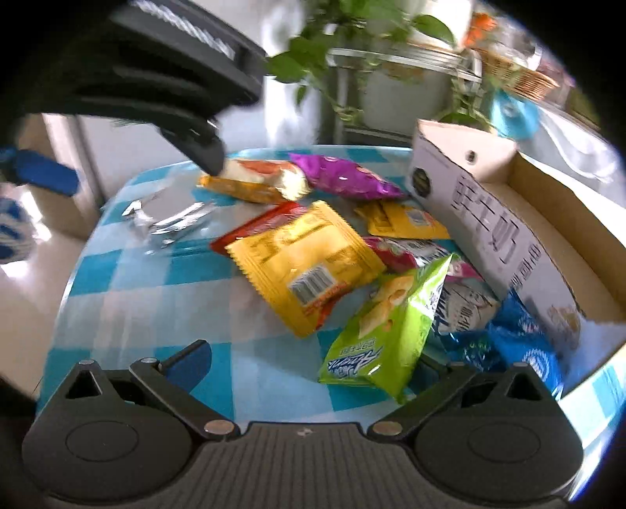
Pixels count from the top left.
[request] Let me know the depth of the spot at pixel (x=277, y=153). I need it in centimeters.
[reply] roughly 42.1 centimeters
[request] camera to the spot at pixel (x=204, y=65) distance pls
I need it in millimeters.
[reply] roughly 61 millimeters
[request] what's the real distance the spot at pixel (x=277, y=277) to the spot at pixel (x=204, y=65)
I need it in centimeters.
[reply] roughly 12.3 centimeters
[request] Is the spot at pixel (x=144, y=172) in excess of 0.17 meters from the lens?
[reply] yep
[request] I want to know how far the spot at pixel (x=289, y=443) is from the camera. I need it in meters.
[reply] roughly 0.050 meters
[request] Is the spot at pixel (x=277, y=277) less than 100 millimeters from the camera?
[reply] nope
